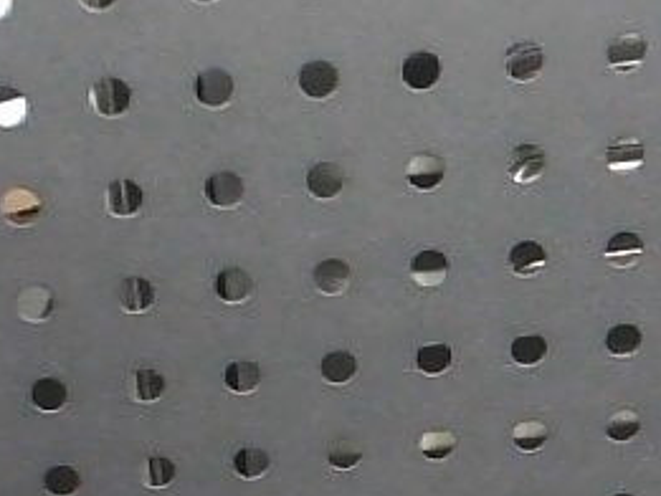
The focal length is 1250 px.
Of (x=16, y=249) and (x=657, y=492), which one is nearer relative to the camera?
(x=16, y=249)

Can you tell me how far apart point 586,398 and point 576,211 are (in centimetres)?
3.2

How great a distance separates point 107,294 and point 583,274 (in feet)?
0.247

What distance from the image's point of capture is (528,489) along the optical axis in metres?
0.213

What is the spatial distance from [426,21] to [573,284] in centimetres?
4.8

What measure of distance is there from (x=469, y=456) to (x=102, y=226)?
7.2 cm

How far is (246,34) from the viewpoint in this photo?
0.186 metres

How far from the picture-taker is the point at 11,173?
0.619 ft

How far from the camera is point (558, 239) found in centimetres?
20.0

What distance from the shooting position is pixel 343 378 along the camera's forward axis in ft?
0.675

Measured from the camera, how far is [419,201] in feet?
0.642

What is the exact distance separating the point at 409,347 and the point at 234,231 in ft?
0.112

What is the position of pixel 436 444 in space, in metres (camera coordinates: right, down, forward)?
(0.018, 0.034, 0.214)

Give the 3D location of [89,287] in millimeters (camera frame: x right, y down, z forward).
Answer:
(-37, 6, 196)

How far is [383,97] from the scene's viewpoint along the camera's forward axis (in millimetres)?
191

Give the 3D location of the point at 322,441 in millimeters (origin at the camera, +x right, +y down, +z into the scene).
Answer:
(-1, 32, 207)

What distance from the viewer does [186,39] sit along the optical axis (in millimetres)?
186

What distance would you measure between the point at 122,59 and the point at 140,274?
3.3cm

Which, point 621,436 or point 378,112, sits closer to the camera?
point 378,112

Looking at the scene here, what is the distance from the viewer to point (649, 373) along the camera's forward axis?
0.681 feet
